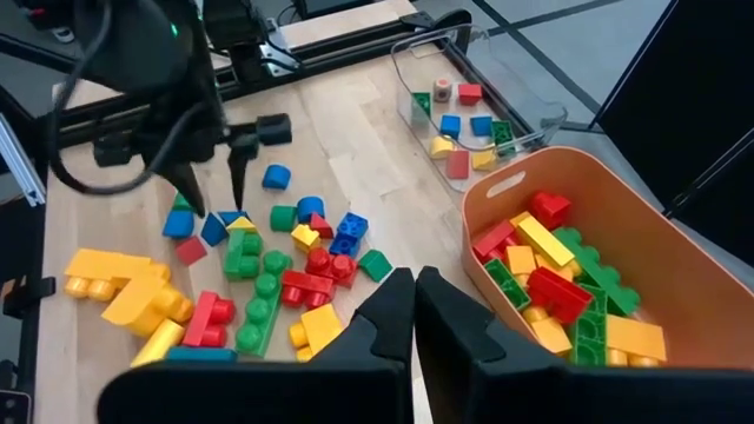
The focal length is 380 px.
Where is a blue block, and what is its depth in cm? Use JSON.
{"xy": [179, 223], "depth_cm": 51.9}
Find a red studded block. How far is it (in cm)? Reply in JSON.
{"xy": [213, 312], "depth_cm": 44.6}
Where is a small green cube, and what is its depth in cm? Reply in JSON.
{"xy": [375, 265], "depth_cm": 48.9}
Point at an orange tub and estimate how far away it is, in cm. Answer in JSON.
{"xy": [698, 302], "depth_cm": 39.5}
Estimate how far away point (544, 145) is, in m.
0.568
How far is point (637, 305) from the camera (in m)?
0.455
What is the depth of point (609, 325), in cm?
42.3
